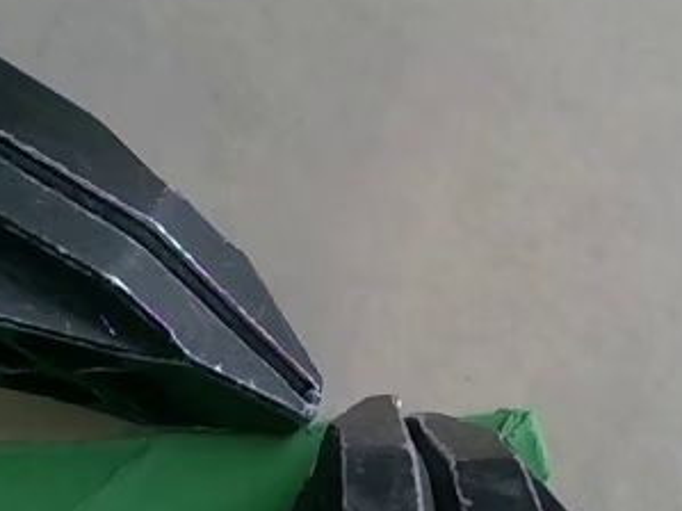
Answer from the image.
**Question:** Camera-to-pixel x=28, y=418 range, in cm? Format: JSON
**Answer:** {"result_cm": 10.9}

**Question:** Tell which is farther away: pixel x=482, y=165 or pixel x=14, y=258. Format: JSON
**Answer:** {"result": "pixel x=482, y=165"}

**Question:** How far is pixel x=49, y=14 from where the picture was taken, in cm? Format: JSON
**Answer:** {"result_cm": 14.8}

